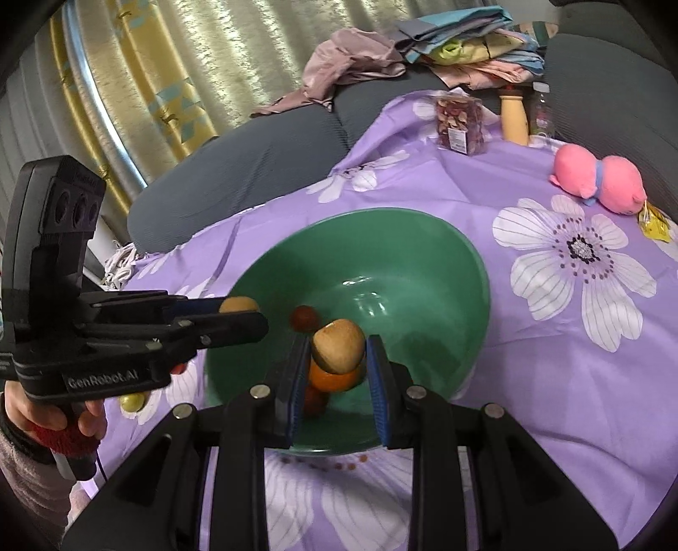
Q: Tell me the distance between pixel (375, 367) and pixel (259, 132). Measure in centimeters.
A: 63.9 cm.
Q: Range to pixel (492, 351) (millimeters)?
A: 174 mm.
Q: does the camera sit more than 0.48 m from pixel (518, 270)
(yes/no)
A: No.
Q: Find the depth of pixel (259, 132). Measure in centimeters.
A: 55.0 cm.
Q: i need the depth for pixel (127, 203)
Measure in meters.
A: 0.929 m.
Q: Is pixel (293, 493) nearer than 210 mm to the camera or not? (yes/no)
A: Yes.
